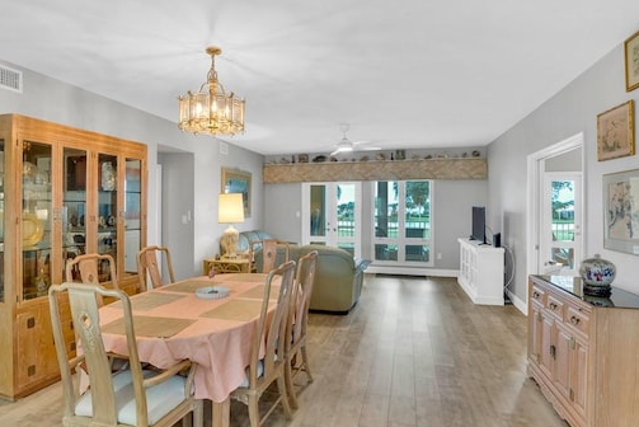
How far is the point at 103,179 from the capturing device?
3536 mm

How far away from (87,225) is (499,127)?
5495 mm

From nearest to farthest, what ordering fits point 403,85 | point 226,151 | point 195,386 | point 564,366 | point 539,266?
point 195,386, point 564,366, point 403,85, point 539,266, point 226,151

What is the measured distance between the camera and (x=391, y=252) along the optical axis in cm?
839

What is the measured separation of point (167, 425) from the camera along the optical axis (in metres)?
1.84

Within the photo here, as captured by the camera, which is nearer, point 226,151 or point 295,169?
point 226,151

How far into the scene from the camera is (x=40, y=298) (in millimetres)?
2879

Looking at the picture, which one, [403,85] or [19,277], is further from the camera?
[403,85]

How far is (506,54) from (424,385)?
8.54 ft

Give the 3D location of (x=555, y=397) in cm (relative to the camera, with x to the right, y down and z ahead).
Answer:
(154, 121, 277)

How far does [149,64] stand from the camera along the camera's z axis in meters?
3.13

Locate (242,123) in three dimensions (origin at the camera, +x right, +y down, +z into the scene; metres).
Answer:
(-0.60, -0.68, 3.00)

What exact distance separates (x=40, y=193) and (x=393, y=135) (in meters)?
4.96

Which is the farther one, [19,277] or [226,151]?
[226,151]

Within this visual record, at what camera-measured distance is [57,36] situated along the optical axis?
8.42 feet

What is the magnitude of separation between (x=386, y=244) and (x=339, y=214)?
3.84 ft

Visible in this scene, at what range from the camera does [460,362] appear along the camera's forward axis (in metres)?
3.63

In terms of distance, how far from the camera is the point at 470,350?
3958 millimetres

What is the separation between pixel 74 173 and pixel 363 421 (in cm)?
295

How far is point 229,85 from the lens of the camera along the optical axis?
3702 mm

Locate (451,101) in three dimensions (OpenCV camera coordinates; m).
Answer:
(1.42, -1.22, 4.45)

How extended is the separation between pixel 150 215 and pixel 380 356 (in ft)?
9.99

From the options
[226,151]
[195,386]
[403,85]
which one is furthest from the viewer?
[226,151]
